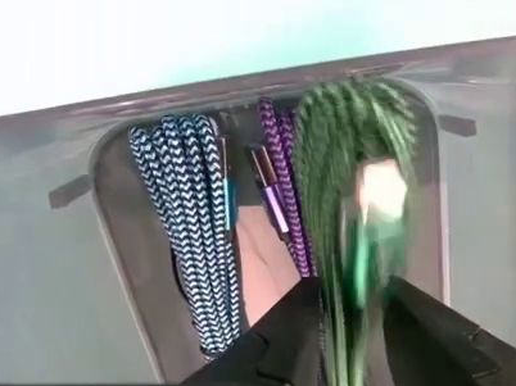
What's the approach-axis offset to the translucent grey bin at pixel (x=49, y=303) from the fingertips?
~3.6 cm
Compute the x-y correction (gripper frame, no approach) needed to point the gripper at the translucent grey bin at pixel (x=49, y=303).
left by 11.0 cm and down by 2.3 cm
